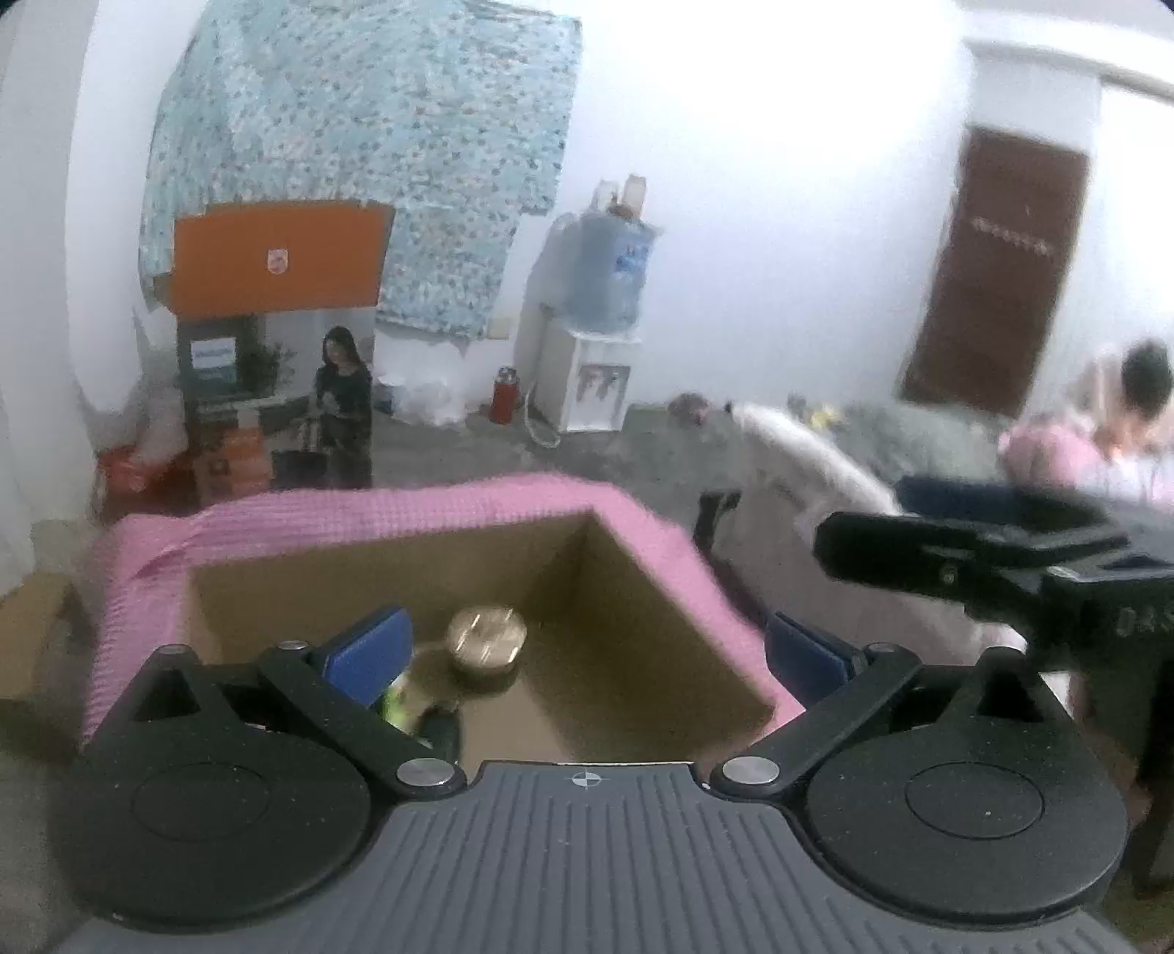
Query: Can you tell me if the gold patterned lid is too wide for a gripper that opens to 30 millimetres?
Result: yes
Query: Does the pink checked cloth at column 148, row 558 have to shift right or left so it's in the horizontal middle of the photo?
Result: right
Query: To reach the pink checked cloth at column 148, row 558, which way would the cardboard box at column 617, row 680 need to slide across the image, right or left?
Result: left
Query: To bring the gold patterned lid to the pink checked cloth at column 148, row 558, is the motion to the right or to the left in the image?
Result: left
